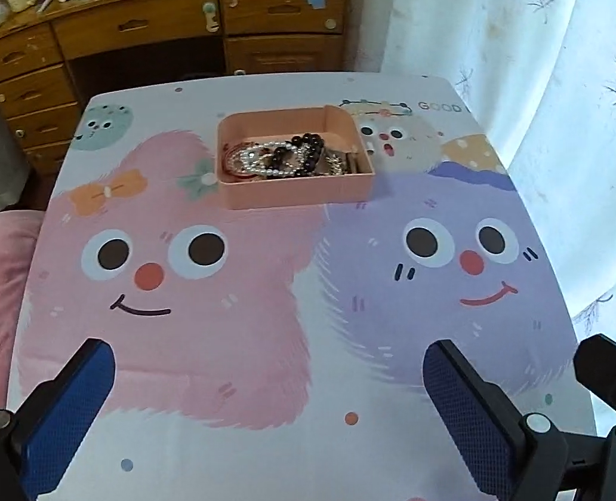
[request] Estimate the camera's range to the point at (531,185). Measure in inches.
[reply] Maybe 17.1 inches.
[request] Estimate the camera's range to the point at (438,198). Measure in inches.
[reply] Maybe 17.8 inches.
[request] Estimate the camera's range to the point at (153,14). Measure in inches.
[reply] Maybe 29.9 inches.
[request] Estimate the camera's range to the point at (469,246). Measure in inches.
[reply] Maybe 16.4 inches.
